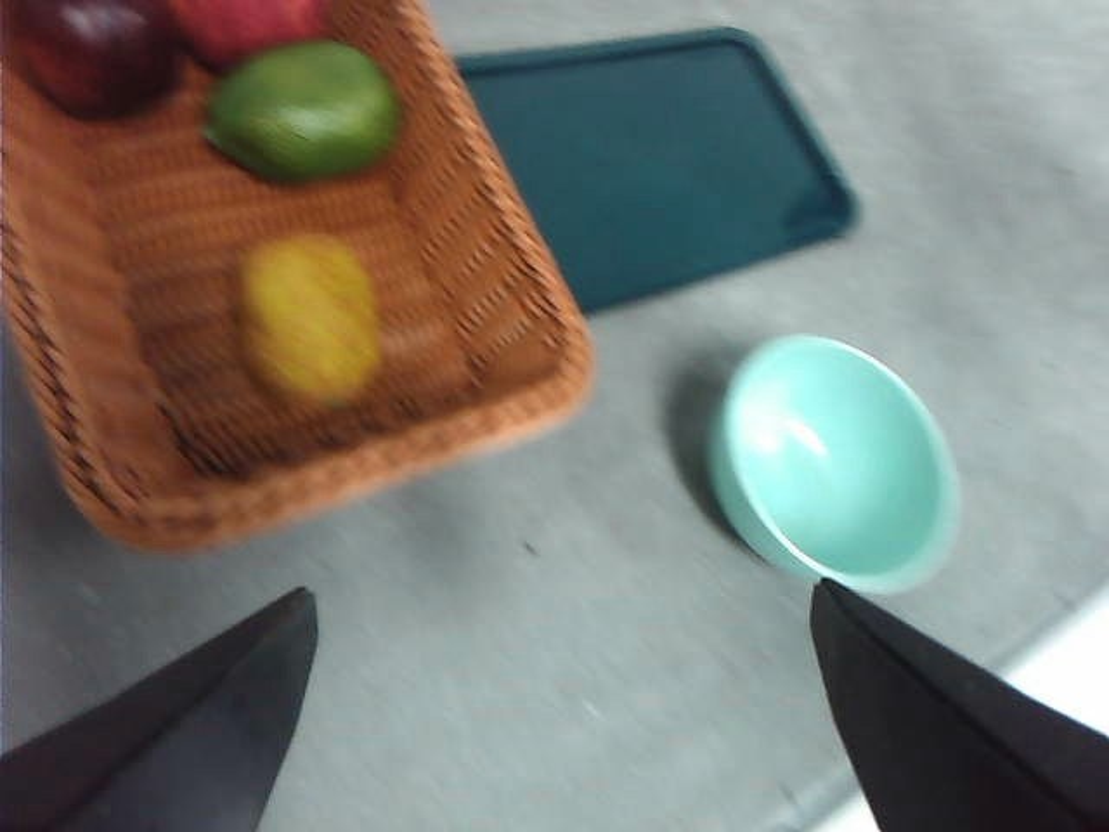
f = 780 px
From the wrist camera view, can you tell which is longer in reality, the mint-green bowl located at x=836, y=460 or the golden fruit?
the mint-green bowl
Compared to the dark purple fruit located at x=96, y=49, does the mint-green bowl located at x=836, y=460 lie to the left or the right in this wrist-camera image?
right
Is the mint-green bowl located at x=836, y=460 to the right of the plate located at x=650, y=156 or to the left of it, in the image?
right
